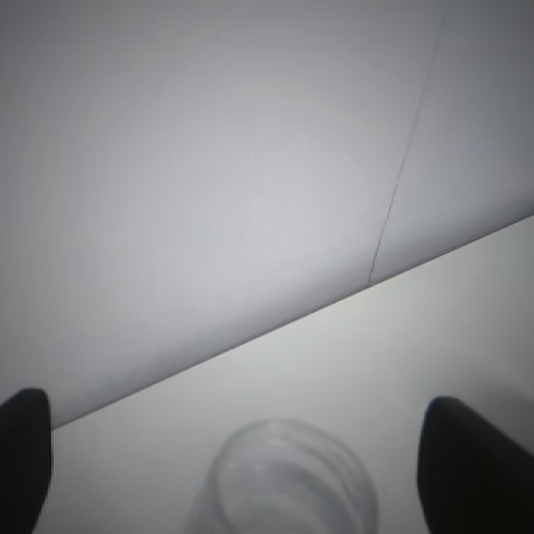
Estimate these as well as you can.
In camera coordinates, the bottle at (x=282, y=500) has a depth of 296 mm.
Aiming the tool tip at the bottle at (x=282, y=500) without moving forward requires 22 mm right and 141 mm down.
